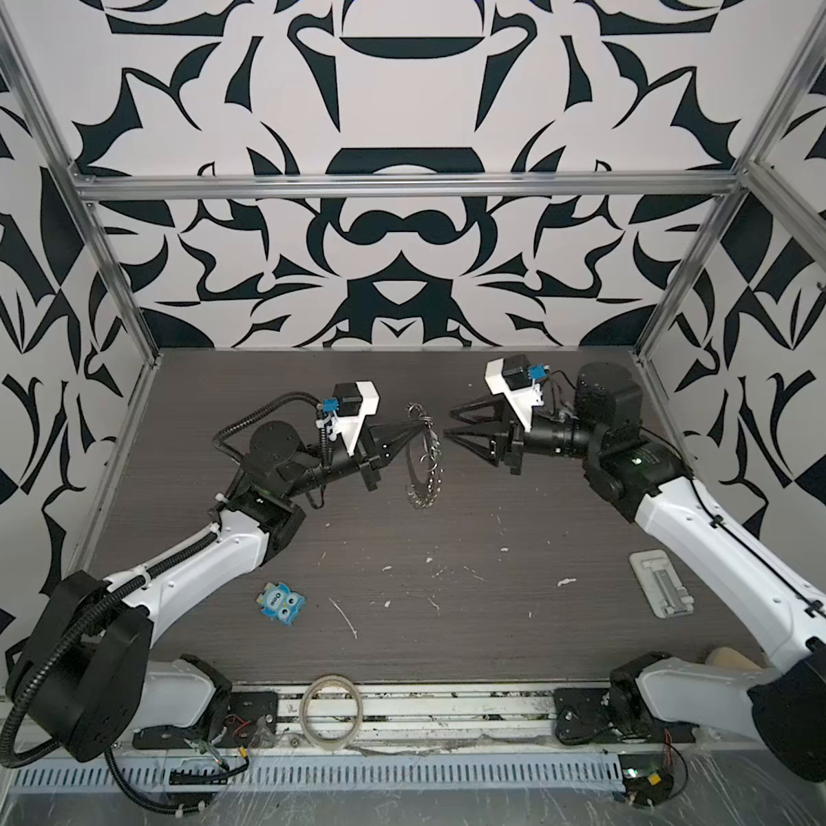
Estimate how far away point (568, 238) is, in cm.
105.3
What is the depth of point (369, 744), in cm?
74.4
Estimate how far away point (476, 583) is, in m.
0.888
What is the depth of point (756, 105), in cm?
86.1
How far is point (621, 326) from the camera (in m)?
1.222
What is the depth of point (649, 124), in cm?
88.4
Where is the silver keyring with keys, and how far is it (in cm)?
(451, 507), 97.3 cm
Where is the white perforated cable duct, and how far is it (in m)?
(383, 770), 0.720 m
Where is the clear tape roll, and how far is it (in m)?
(311, 736), 0.732 m
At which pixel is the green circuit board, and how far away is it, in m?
(647, 779), 0.717 m
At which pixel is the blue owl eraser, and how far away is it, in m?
(279, 601), 0.850 m
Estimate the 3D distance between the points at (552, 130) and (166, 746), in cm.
112.5
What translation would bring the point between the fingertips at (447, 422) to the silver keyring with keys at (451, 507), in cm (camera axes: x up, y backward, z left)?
-16.9, -28.4, -4.6
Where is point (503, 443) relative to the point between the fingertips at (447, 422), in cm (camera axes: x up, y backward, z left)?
-2.3, 5.9, -6.0
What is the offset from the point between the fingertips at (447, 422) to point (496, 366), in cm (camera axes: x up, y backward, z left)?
6.9, 8.0, -4.7
